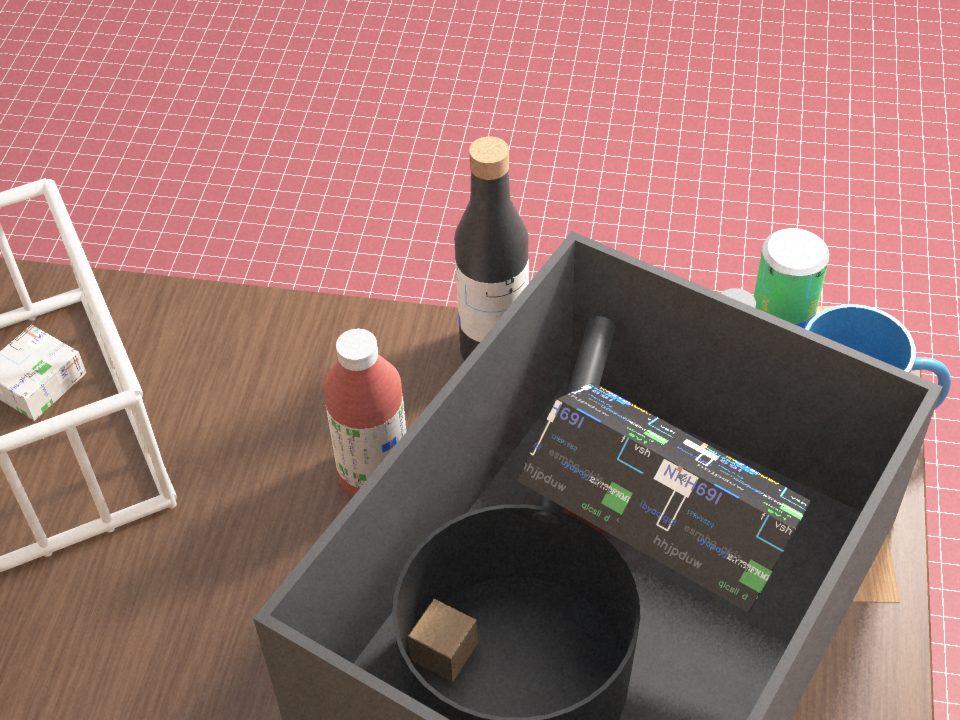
Operator: Calculate the distance from the box at (663, 492) to the bottle at (362, 408). (Unit: mm) Leave out the unit.
Robot: 255
Operator: Next, the distance between the block at (443, 639) and pixel (745, 325). (Unit: mm) Leave out the unit.
Robot: 320
Operator: If you stretched a string from pixel (555, 236) straight to pixel (88, 147), how long would it be (mm)? Leave out the unit.
Robot: 805
Operator: What depth does the camera see the bottle at (362, 408) at (mm)? Leave out the unit.
Robot: 1074
Operator: I want to know how far the box at (663, 492) is from the camera. (Unit: mm) Leave out the unit.
Robot: 934
